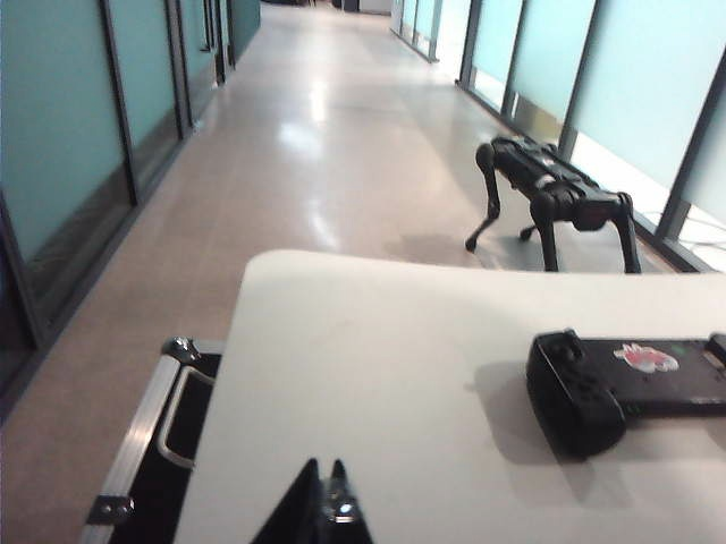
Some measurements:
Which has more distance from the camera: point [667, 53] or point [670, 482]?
point [667, 53]
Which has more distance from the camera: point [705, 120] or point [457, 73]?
point [457, 73]
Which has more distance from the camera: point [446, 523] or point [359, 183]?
point [359, 183]
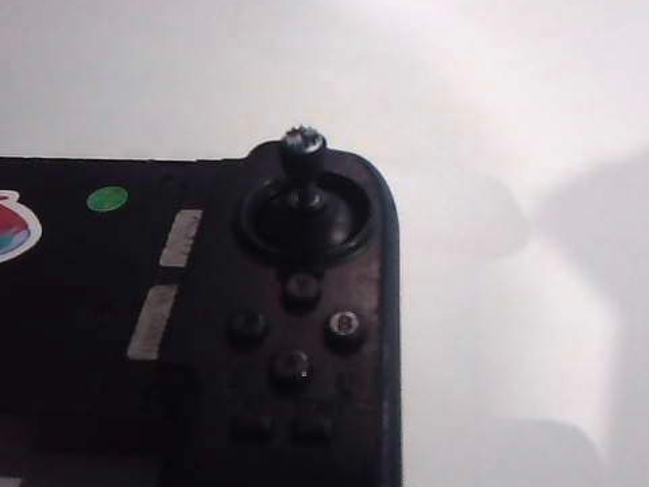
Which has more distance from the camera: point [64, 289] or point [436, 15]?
point [436, 15]
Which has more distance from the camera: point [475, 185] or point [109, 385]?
point [475, 185]
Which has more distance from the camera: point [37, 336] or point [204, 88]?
point [204, 88]
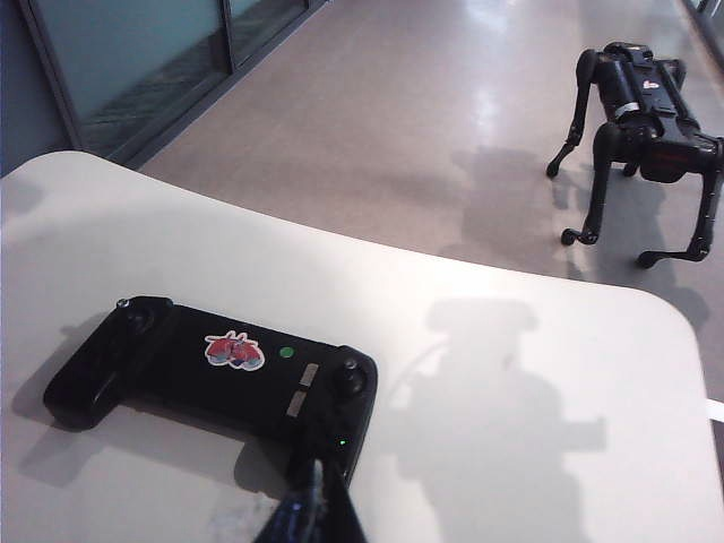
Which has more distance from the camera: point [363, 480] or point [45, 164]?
point [45, 164]
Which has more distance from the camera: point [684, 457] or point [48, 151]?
point [48, 151]
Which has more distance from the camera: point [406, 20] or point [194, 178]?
point [406, 20]
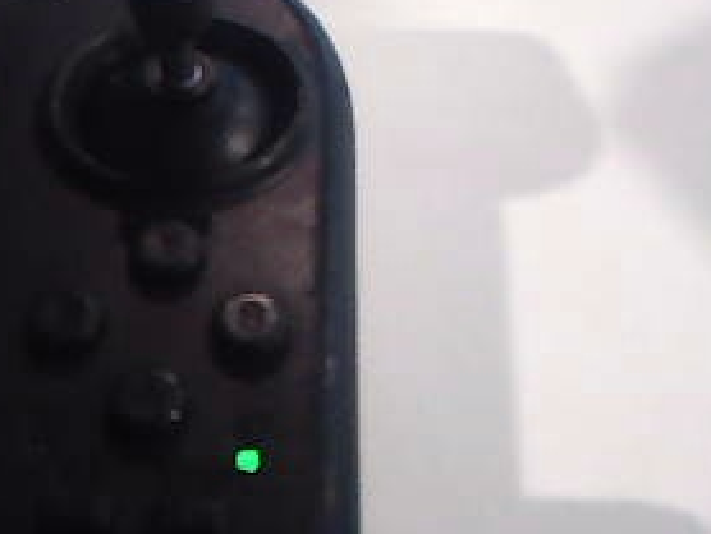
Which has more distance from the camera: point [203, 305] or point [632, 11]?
point [632, 11]
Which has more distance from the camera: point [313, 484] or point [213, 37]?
point [213, 37]
